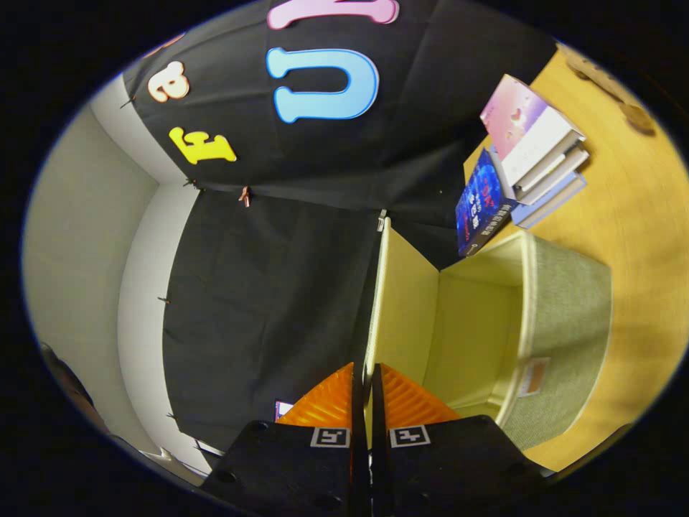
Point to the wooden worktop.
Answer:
[649,236]

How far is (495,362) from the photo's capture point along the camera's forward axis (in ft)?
0.954

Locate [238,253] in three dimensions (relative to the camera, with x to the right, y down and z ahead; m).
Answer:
(-0.558, -0.032, 1.153)

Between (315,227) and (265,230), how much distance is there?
10.66 inches

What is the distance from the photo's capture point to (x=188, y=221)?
129.6cm

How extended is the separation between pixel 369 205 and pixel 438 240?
1.220ft

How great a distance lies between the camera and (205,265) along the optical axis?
1.160m

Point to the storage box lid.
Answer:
(401, 301)

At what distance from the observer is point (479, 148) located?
1.744 feet

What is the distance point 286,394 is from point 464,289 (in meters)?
0.975

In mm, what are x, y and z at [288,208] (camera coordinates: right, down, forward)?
(-297, -302, 1199)

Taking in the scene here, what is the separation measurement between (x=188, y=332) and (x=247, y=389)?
48.6 centimetres

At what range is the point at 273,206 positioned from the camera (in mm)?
1219

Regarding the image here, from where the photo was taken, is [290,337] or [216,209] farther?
[216,209]

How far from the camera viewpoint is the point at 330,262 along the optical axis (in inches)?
41.88

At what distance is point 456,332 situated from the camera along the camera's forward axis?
293 millimetres

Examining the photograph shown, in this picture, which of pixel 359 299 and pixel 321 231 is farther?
pixel 321 231

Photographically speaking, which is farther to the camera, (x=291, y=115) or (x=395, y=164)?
(x=395, y=164)

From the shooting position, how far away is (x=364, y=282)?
1003mm
